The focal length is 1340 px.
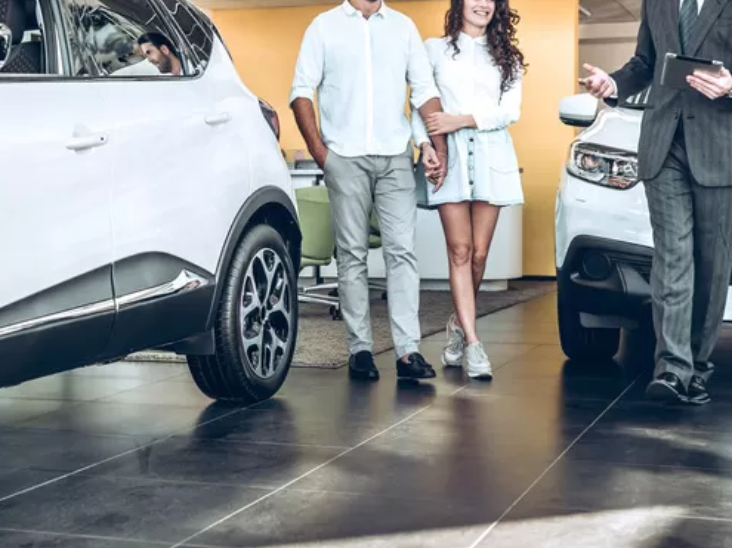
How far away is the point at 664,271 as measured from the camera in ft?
14.4

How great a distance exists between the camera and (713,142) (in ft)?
14.0

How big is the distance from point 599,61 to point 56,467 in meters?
14.4

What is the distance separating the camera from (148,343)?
3.64 metres

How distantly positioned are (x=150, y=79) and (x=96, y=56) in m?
0.25

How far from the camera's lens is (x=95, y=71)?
342 centimetres

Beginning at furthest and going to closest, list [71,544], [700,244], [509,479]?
[700,244]
[509,479]
[71,544]

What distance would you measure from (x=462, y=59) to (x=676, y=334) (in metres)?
1.36

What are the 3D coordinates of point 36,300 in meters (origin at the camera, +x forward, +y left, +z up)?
(3.03, 0.75, -0.06)

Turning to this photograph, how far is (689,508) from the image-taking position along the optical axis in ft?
9.82

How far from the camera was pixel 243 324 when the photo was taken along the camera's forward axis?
14.0 ft

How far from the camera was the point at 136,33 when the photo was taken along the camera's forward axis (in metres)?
3.72

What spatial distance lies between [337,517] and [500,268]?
8.02m

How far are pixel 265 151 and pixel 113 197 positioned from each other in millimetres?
1122

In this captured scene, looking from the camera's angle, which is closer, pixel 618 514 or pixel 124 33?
pixel 618 514

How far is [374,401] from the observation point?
4595mm

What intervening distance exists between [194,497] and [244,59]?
32.7ft

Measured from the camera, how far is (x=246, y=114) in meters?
4.29

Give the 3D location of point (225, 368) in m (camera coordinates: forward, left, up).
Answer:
(4.25, 0.45, -0.30)

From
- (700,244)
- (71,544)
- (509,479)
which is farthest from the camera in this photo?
(700,244)

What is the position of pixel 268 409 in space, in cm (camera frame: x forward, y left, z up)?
(440, 32, -45)

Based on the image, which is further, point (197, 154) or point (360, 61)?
point (360, 61)

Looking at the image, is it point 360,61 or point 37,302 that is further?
point 360,61
